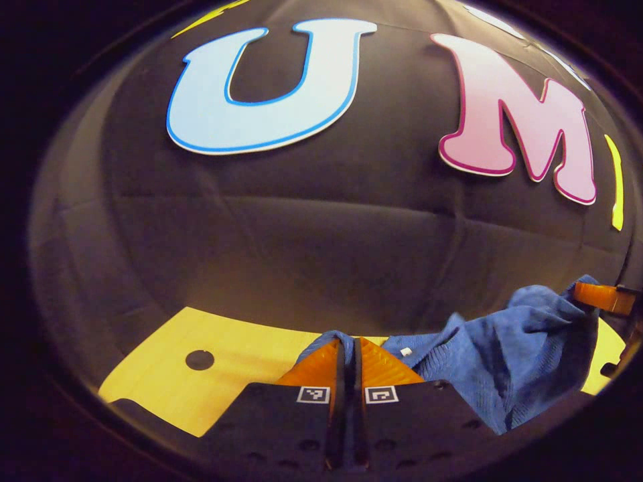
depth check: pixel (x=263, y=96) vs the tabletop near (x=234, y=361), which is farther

the tabletop near (x=234, y=361)

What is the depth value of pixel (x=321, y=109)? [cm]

~20 centimeters

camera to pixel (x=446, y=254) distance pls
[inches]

~10 inches

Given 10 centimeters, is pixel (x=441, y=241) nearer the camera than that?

no

